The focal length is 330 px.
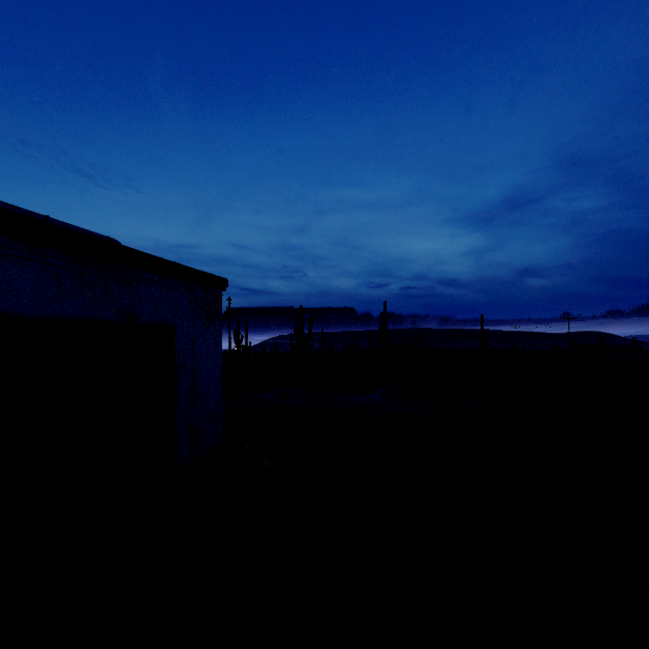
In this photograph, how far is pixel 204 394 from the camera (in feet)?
20.6

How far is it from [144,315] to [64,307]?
116 cm

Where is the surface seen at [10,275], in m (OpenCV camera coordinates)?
(-3.15, -0.49, 3.33)

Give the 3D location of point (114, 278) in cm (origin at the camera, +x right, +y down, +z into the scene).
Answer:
(-285, -62, 447)

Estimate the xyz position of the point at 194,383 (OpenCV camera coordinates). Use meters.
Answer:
(-2.36, 1.08, 6.03)

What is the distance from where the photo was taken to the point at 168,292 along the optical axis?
17.9ft

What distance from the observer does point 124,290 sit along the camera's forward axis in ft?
15.2

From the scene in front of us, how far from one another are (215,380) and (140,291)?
245cm

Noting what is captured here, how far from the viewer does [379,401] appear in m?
18.9

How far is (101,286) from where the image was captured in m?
4.29

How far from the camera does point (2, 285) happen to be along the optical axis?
3.26 meters

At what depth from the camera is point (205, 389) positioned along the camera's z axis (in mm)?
6317

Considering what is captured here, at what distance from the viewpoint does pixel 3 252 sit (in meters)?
3.26

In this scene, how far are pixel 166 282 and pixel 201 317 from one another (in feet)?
3.45

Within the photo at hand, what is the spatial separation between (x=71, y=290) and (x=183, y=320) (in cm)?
197

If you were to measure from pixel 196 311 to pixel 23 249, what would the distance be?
288cm

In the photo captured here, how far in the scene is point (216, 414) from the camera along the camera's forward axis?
6645mm
